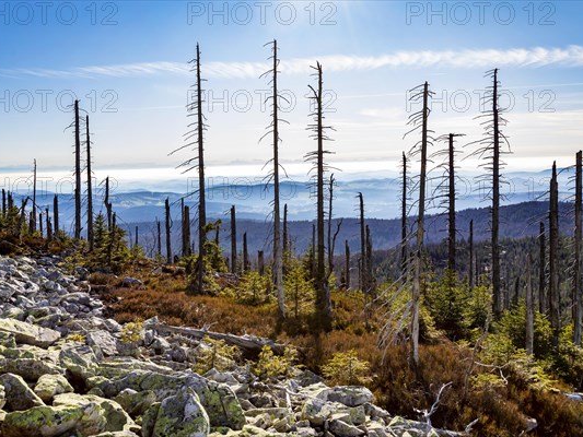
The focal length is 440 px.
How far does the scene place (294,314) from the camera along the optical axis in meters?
19.5

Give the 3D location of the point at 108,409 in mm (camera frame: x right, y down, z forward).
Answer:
(-2776, 2904, 6693)

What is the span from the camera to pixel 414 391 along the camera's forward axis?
466 inches

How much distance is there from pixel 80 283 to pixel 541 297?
3350cm

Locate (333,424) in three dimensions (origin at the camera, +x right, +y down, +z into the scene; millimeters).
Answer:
(799, 3958, 8416)

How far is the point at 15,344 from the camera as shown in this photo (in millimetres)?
8879

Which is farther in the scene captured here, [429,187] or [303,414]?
[429,187]

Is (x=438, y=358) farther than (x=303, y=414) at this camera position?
Yes

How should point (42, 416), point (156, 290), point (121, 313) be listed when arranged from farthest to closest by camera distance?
1. point (156, 290)
2. point (121, 313)
3. point (42, 416)

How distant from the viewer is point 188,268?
25115 millimetres

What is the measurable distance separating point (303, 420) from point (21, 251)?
21.9 meters

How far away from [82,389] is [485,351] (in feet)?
44.6

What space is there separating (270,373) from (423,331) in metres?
9.27

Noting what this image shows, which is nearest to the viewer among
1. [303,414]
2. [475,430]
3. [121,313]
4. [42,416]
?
[42,416]

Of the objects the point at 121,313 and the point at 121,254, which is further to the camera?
the point at 121,254

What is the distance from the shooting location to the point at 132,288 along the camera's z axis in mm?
19905

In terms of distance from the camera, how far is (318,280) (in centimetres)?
2218

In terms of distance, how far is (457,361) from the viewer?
1436cm

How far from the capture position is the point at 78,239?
107ft

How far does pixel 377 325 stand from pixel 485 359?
17.0ft

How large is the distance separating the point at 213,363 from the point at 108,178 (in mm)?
31474

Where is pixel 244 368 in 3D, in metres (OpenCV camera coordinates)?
(-1.19, 3.80, 11.09)

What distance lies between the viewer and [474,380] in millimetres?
12855
